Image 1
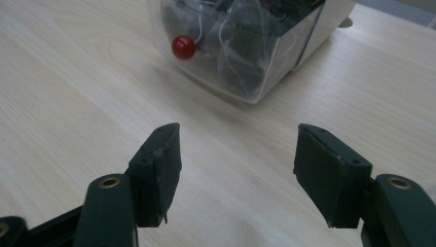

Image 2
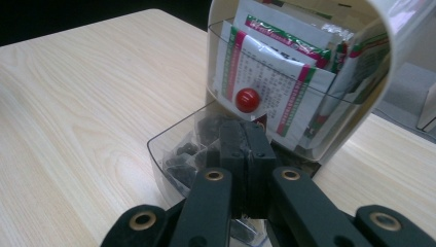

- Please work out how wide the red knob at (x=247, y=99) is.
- 0.016 metres
